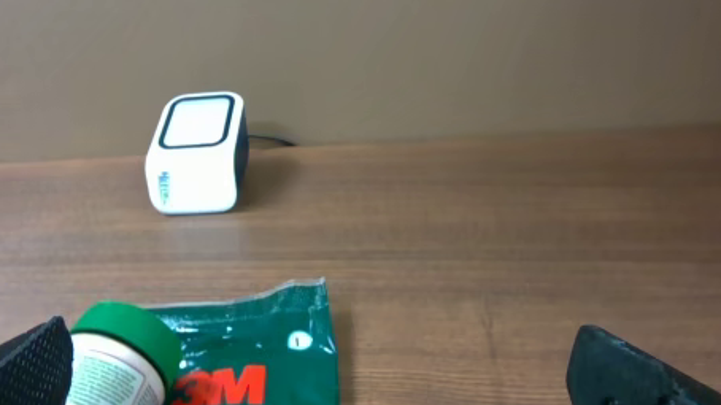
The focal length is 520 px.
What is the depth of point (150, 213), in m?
0.529
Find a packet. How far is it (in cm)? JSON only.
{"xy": [253, 399], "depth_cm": 29.0}
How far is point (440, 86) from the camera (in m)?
0.598
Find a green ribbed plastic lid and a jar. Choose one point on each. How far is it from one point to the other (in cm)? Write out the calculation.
Green ribbed plastic lid: pixel (123, 321), depth ~ 28.0 cm
Jar: pixel (126, 366), depth ~ 26.3 cm
Gap across the image ~ 1.9 cm
Depth gap = 28.0 - 26.3 = 1.7 cm
Total distance = sqrt(gap across the image**2 + depth gap**2) = sqrt(1.9**2 + 1.7**2) = 2.5 cm
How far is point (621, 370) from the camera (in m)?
0.079
